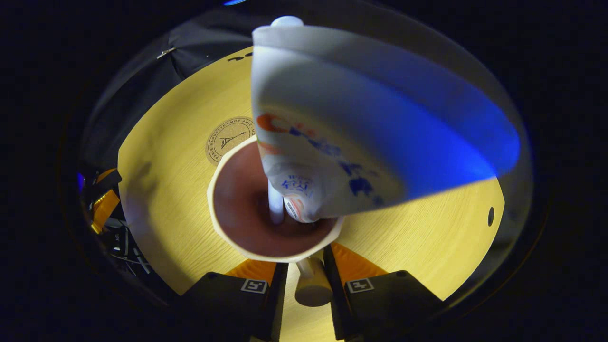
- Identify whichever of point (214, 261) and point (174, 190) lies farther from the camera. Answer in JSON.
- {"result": "point (174, 190)"}
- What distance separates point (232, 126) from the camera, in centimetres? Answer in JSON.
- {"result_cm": 20.3}
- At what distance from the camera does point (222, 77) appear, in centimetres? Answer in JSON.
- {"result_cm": 27.0}
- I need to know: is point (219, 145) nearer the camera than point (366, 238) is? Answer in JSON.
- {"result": false}
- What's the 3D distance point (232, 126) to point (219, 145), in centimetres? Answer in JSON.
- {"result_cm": 4.0}
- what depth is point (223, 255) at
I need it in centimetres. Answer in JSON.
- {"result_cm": 14.3}
